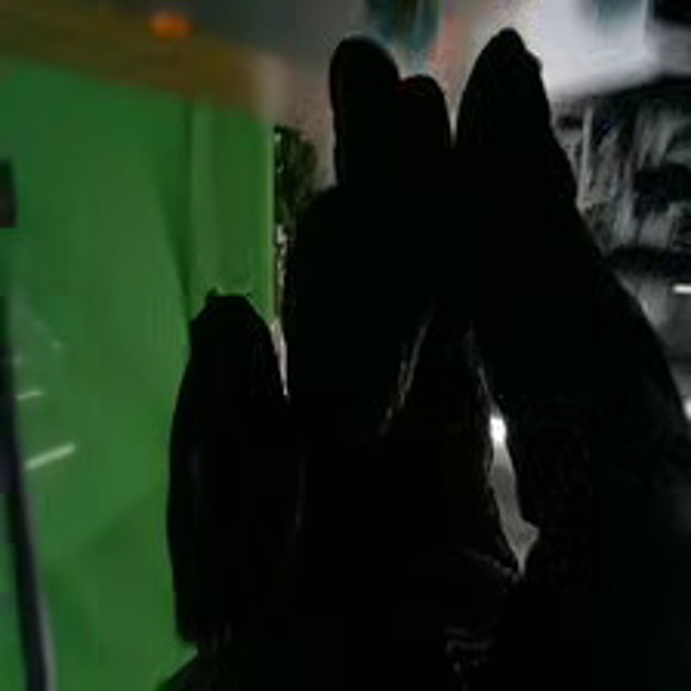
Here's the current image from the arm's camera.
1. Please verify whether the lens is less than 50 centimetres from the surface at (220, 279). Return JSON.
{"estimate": false}
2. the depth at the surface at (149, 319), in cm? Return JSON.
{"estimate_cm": 105.0}
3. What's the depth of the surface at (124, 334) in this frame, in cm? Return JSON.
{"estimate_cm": 99.4}
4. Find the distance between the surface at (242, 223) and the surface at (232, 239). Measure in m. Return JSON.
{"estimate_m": 0.054}
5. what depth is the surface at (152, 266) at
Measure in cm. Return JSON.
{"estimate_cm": 104.9}
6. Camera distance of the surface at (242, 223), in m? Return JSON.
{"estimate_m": 1.307}
